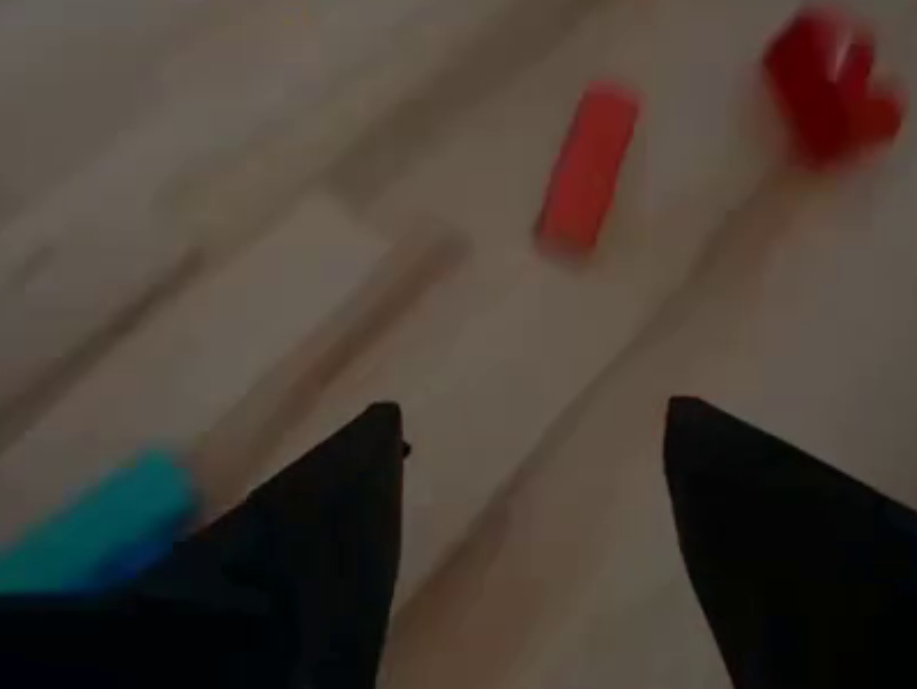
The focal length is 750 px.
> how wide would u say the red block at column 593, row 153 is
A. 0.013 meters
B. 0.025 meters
B.
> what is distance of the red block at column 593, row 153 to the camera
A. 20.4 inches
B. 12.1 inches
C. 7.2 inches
B.
